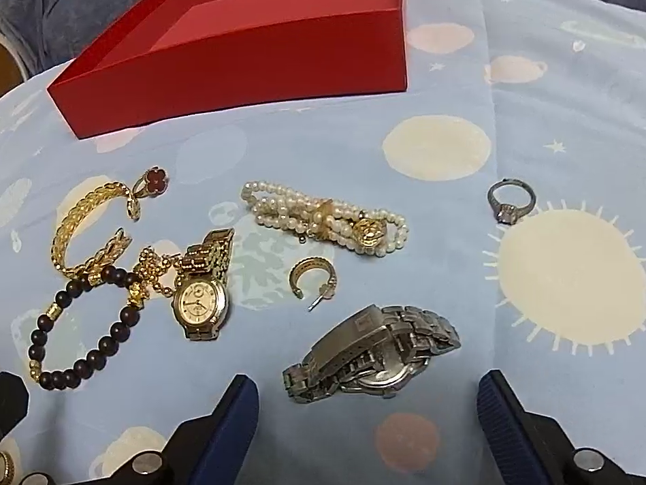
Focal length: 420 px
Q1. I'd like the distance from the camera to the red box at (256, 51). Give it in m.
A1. Somewhere near 0.195 metres.

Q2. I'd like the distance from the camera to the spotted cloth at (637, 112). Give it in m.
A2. Somewhere near 0.185 metres.

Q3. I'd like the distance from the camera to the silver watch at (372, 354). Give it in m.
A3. Somewhere near 0.123 metres.

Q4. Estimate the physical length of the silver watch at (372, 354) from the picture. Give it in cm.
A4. Estimated 4.9 centimetres.

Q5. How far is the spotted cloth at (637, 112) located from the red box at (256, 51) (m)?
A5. Best guess: 0.211 metres.

